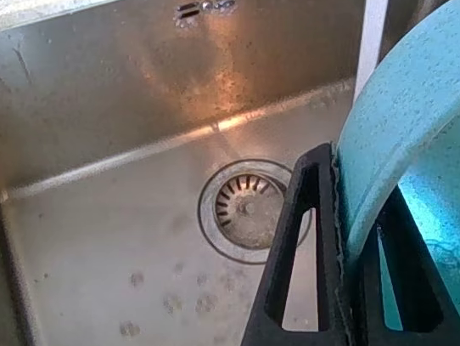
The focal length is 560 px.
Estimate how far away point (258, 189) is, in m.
0.586
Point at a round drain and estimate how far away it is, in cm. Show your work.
Position in the image: (242, 198)
Opposite edges: (225, 255), (253, 160)
Apparent size = √((253 - 225)² + (255 - 160)²) = 99 px
Real size ≈ 10.9 cm
Distance = focal length × real size / apparent size = 560 × 10.9 / 99 = 61.7 cm
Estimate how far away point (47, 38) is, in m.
0.423
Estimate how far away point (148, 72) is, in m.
0.498
